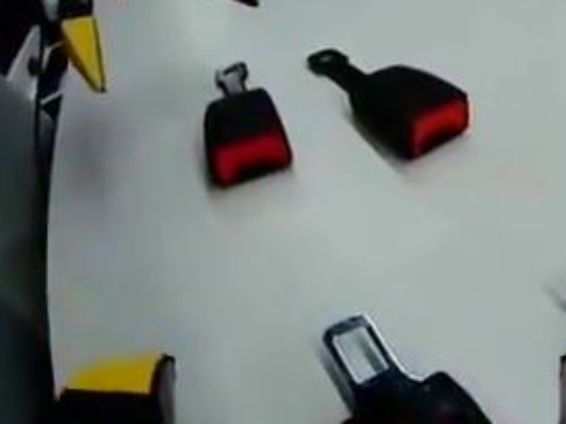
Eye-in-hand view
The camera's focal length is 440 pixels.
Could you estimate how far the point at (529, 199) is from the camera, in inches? approximately 8.2 inches
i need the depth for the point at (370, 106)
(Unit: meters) approximately 0.256 meters
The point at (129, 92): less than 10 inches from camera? no
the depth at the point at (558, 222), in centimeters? approximately 19.3 centimeters
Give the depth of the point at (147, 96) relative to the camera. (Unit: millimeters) approximately 371 millimeters
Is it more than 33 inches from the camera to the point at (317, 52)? no
